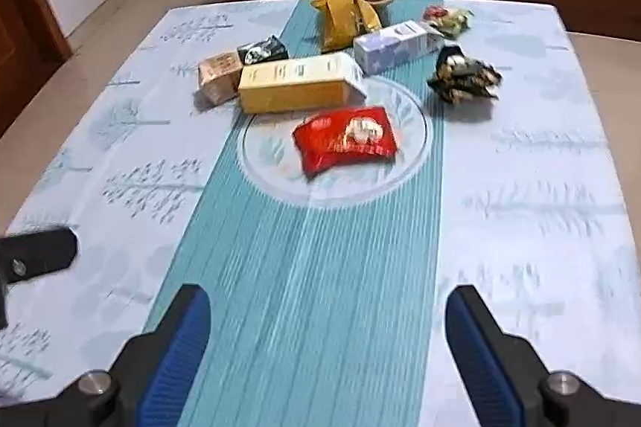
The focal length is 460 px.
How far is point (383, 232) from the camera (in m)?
0.381
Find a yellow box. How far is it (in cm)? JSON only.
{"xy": [331, 78], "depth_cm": 46.8}
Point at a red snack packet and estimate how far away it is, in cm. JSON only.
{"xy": [348, 135], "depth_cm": 44.5}
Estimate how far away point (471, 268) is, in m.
0.346
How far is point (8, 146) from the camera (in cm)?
168.1
